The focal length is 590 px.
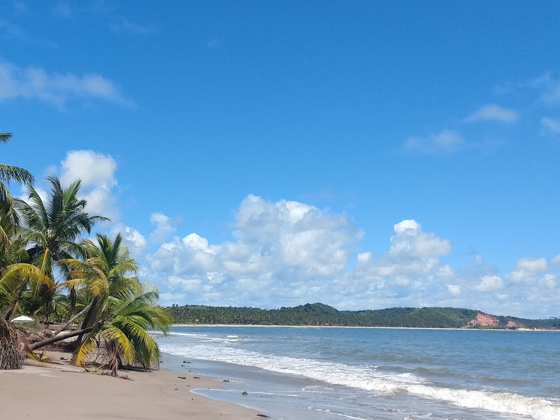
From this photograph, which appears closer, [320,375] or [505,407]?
[505,407]

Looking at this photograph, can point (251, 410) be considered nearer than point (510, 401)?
Yes

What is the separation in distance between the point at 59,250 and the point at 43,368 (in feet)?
28.1

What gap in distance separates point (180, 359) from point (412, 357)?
15443 mm

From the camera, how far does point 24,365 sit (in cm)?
1759

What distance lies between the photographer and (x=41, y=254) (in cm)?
2243

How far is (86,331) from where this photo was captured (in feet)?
65.4

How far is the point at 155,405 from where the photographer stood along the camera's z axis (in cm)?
1252

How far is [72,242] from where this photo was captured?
2511 cm

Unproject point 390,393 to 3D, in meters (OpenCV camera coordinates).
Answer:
(3.57, 6.01, 19.52)

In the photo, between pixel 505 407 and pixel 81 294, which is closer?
pixel 505 407

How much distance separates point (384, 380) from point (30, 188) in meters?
15.7

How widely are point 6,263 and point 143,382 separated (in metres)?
7.13

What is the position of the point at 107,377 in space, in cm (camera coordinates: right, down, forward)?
(-511, 499, 1695)

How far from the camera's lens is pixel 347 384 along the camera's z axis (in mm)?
21661

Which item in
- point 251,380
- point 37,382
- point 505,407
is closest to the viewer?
point 37,382

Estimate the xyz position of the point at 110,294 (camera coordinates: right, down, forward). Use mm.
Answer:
(-5774, 2865, 19585)

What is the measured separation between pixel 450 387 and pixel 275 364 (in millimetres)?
10874

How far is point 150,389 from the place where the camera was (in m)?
15.5

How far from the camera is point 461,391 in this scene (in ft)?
65.3

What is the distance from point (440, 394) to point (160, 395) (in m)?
9.65

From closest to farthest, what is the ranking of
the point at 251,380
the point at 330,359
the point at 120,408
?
the point at 120,408 < the point at 251,380 < the point at 330,359

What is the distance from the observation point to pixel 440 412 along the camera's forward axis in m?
15.8
